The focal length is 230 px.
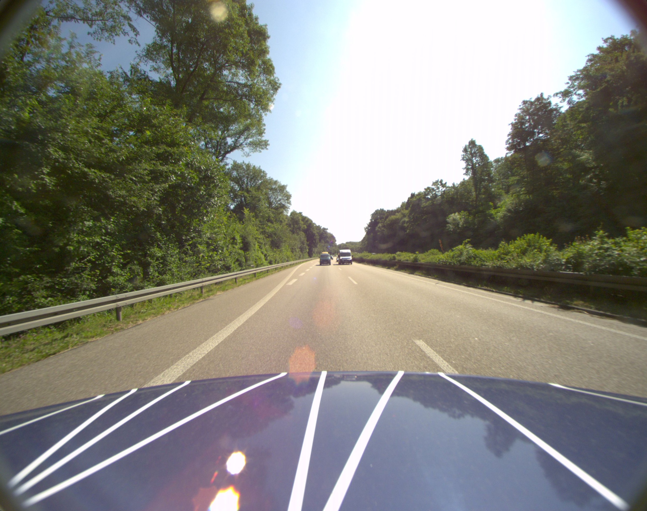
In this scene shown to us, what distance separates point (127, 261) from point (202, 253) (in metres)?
5.18

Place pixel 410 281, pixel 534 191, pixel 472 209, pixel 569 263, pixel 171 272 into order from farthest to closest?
pixel 472 209 > pixel 534 191 > pixel 410 281 > pixel 171 272 > pixel 569 263

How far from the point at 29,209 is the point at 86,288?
238cm

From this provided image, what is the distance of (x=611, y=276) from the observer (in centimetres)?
553

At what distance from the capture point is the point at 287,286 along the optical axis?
12.7m

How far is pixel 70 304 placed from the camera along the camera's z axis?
6.58m

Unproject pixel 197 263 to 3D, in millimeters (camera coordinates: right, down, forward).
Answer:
(-7135, 320, 12744)

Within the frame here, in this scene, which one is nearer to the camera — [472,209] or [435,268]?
[435,268]

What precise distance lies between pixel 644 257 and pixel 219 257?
17.8 meters

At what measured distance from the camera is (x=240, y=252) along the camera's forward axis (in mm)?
18762

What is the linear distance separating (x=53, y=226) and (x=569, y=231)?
36.0 metres

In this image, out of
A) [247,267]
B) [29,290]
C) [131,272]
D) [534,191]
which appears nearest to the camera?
[29,290]

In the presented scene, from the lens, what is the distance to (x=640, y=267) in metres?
4.76

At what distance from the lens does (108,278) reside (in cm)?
758

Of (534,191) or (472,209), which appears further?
(472,209)

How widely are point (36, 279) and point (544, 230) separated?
3716cm

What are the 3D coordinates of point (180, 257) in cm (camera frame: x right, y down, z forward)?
(-721, -2, 1136)

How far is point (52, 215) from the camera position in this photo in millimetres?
6474

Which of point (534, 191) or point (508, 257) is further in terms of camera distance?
point (534, 191)

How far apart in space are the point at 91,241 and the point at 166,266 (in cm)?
318

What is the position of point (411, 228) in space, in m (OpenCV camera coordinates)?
(21.22, -7.30, 55.59)

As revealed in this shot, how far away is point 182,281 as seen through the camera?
1104 cm

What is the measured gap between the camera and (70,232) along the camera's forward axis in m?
6.50
